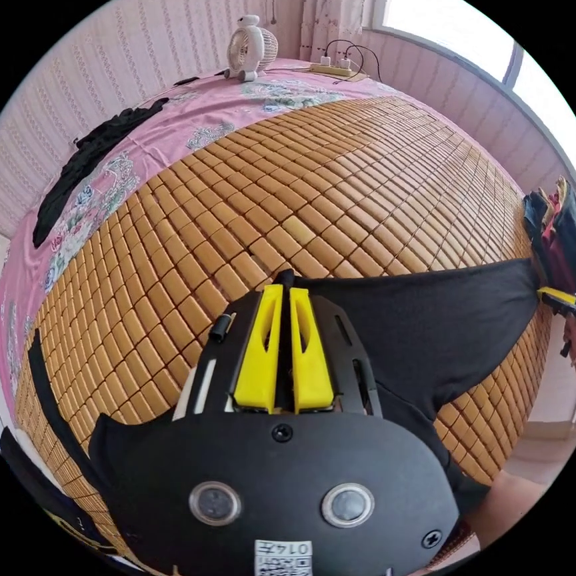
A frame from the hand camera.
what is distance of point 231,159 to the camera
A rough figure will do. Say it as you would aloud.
Thirty-one centimetres

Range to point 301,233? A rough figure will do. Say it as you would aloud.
Twenty-five centimetres

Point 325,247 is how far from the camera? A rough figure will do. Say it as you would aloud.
Twenty-five centimetres

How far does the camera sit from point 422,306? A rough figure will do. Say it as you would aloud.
Twenty-two centimetres

